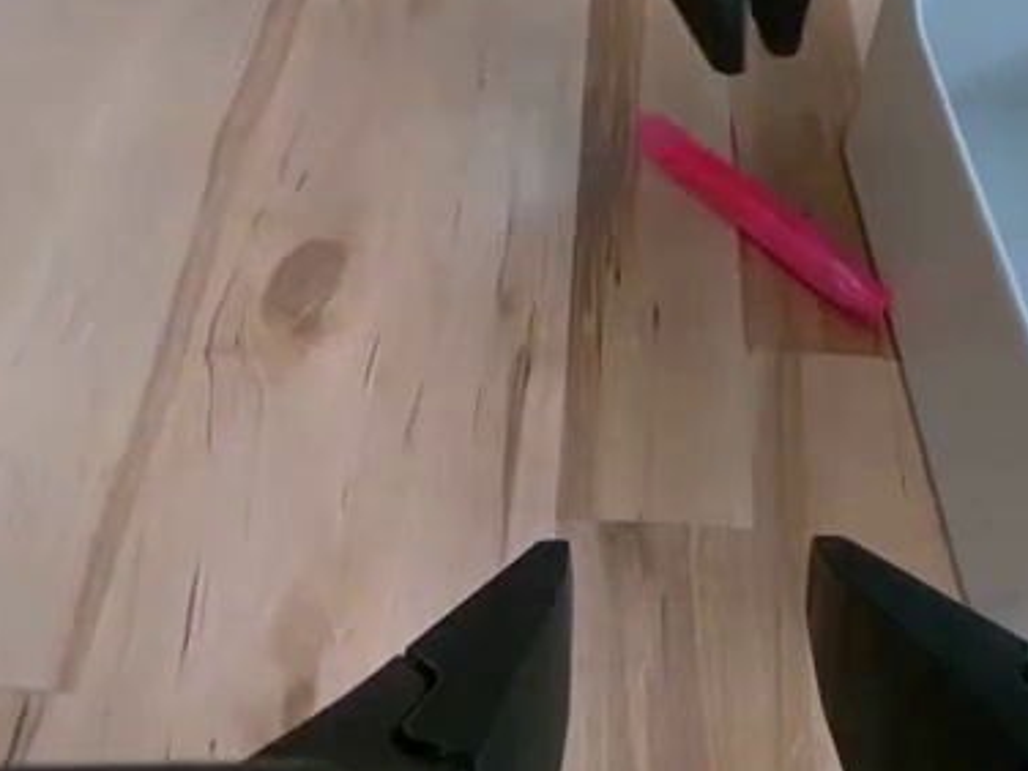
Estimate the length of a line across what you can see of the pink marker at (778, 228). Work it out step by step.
Physical size ≈ 9.0 cm
Endpoints: (639, 117), (884, 314)
Size in pixels = √((884 - 639)² + (314 - 117)²) = 314 px
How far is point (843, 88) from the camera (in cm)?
27.7
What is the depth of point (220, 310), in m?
0.211
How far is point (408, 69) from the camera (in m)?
0.261
